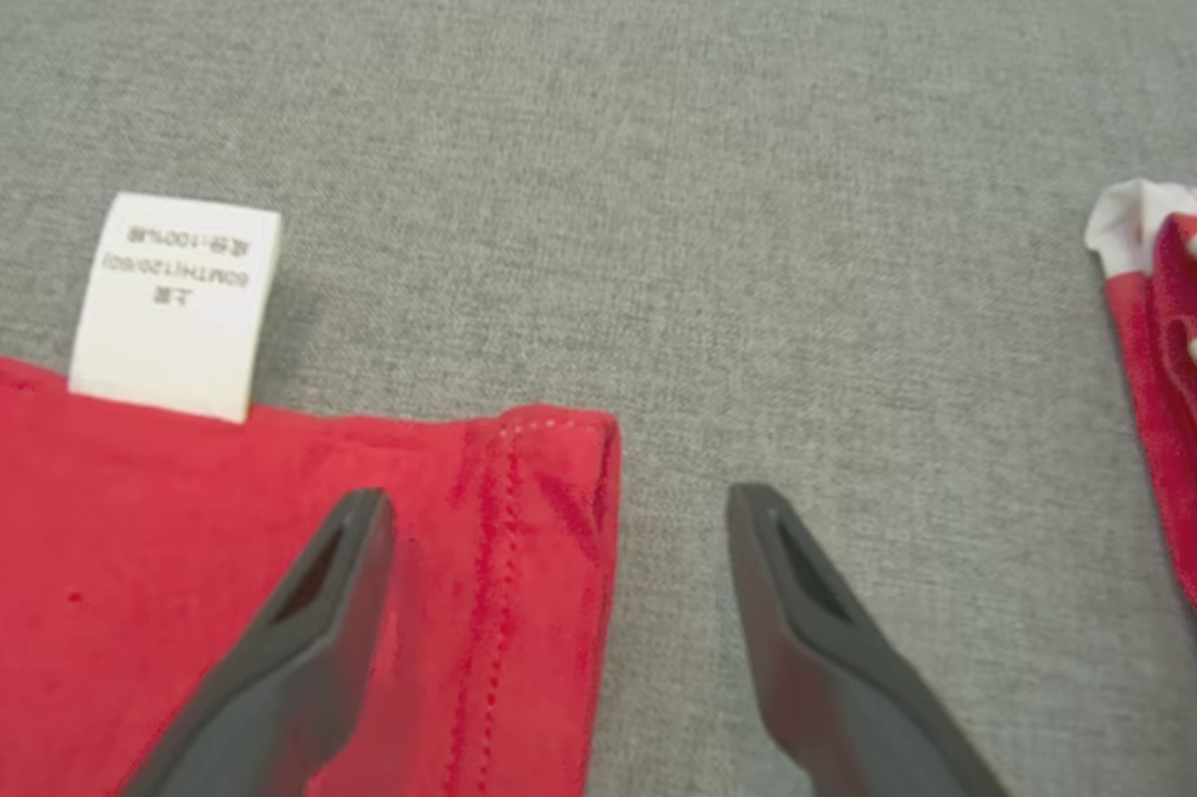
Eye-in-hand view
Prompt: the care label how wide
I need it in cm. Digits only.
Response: 2.7

